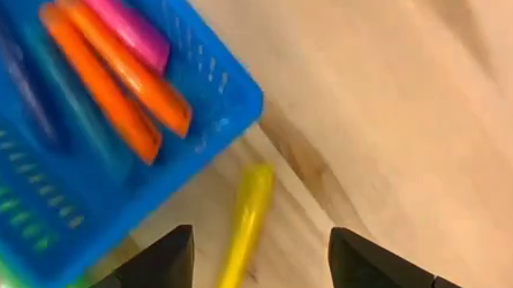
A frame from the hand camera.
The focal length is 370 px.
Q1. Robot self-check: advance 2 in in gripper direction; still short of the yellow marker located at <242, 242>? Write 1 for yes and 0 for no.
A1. 1

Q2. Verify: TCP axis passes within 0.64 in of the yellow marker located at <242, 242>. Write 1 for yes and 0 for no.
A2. 0

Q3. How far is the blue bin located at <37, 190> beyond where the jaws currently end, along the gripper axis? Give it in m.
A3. 0.066 m

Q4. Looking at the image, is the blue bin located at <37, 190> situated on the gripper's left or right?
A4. left

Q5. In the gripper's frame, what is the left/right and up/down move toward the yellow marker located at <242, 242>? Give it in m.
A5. left: 0.006 m and down: 0.037 m

